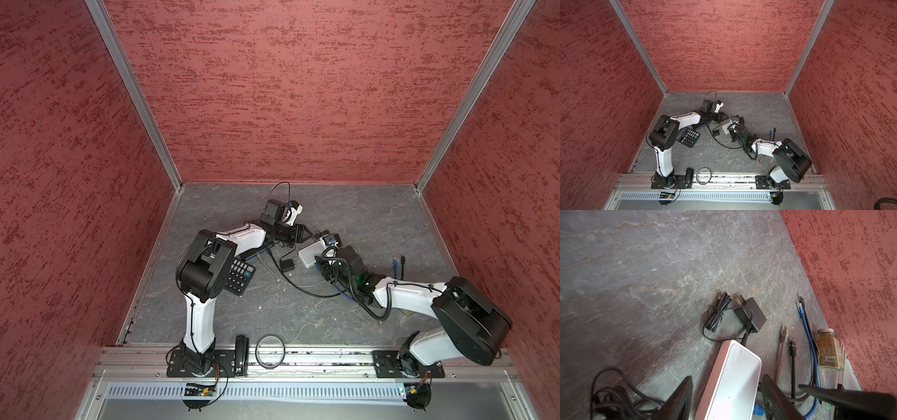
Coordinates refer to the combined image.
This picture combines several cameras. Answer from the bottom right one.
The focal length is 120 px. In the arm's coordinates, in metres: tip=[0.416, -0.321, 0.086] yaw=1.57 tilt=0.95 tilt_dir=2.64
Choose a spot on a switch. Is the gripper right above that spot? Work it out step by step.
Switch: at (734, 377)
Going straight down, the gripper lands at: (693, 373)
Gap right in the image ≈ 0.047 m
Gap up in the image ≈ -0.006 m
Image right, in the arm's axes = (cos(yaw), sin(yaw)) = (cos(1.57), sin(1.57)) = (0.001, 1.000)
Image up, in the arm's axes = (-sin(yaw), cos(yaw)) = (-1.000, 0.001)
Move = gap right · image right + gap up · image up = 0.047 · (0.001, 1.000) + (-0.006) · (-1.000, 0.001) = (0.006, 0.047) m
New position = tip + move = (0.416, -0.321) + (0.006, 0.047) = (0.422, -0.274) m
Length of the move = √(0.006² + 0.047²) = 0.047 m
Lined up (within 0.02 m)? 0.047 ≥ 0.02, so no
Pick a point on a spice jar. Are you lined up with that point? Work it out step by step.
Spice jar: at (830, 350)
Going straight down, the gripper lands at: (693, 373)
Gap right in the image ≈ 0.393 m
Gap up in the image ≈ 0.035 m
Image right, in the arm's axes = (cos(yaw), sin(yaw)) = (cos(1.57), sin(1.57)) = (0.001, 1.000)
Image up, in the arm's axes = (-sin(yaw), cos(yaw)) = (-1.000, 0.001)
Move = gap right · image right + gap up · image up = 0.393 · (0.001, 1.000) + 0.035 · (-1.000, 0.001) = (-0.035, 0.393) m
New position = tip + move = (0.416, -0.321) + (-0.035, 0.393) = (0.381, 0.072) m
Length of the move = √((-0.035)² + 0.393²) = 0.395 m
Lined up (within 0.02 m)? 0.395 ≥ 0.02, so no
